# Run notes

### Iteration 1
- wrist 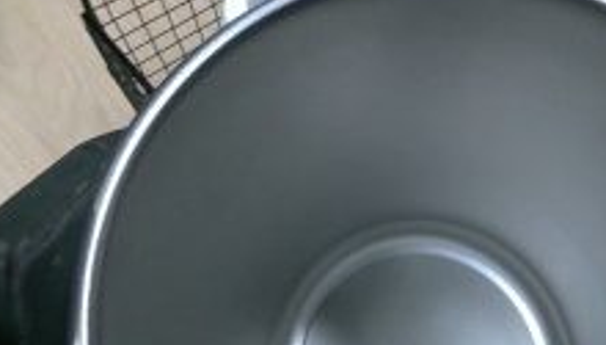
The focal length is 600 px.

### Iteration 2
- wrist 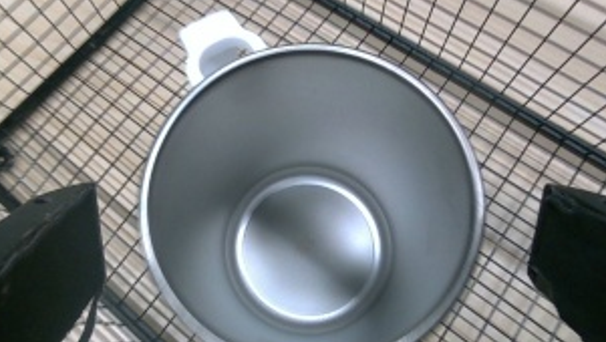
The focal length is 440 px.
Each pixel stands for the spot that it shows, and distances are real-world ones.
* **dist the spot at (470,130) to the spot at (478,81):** 27 mm
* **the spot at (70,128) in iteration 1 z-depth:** 367 mm
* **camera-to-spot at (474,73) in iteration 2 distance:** 243 mm
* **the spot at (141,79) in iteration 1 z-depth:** 253 mm
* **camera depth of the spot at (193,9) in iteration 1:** 397 mm
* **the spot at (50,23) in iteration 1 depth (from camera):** 400 mm
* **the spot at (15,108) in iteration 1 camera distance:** 375 mm
